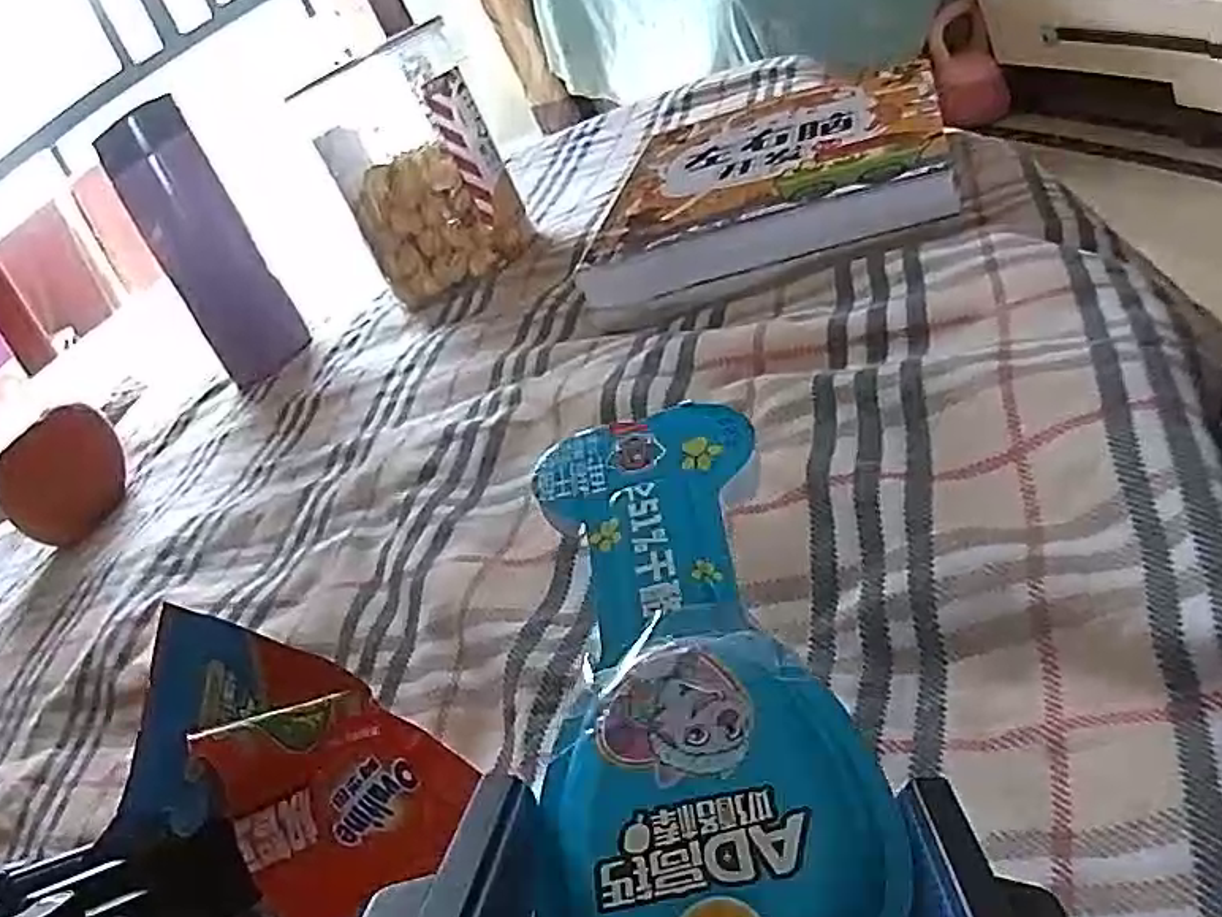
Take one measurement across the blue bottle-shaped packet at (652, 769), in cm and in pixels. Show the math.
Physical size ≈ 4.0 cm
Opposite edges: (537, 800), (851, 717)
Size in pixels = sqrt((851 - 537)^2 + (800 - 717)^2) = 325 px
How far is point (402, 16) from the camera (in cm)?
227.5
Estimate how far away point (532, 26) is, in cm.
223.6
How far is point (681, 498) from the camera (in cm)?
14.6
